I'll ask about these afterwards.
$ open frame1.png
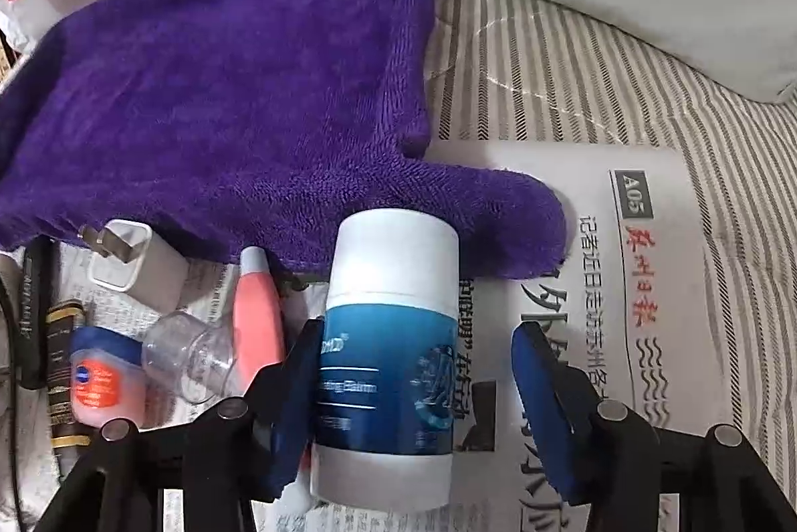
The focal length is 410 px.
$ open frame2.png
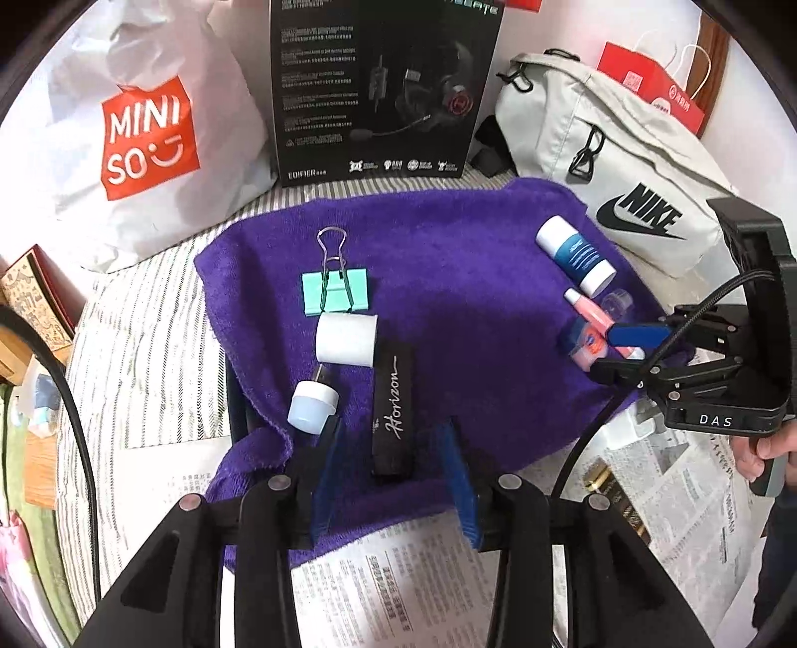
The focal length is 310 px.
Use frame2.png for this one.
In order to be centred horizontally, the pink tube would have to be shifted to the left.
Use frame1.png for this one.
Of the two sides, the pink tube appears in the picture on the left.
